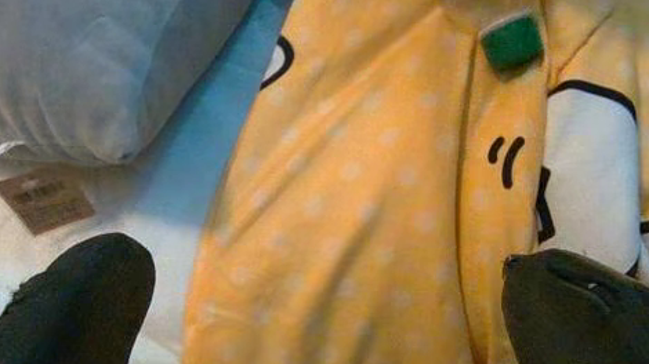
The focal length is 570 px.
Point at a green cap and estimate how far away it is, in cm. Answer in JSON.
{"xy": [512, 39], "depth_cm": 28.6}
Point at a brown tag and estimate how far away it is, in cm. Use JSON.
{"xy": [42, 200], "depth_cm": 34.4}
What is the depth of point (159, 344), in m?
0.335
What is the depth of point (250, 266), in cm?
30.5
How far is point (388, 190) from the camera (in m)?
0.284
